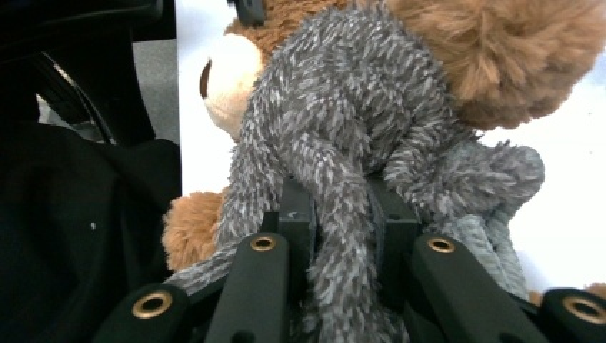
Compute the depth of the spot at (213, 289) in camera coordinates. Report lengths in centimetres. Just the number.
7
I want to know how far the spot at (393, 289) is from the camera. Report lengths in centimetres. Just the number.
8
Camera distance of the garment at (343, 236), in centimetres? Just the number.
8
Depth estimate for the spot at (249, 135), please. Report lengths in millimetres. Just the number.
101
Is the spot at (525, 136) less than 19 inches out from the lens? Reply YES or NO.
YES
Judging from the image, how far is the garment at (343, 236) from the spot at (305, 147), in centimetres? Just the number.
3
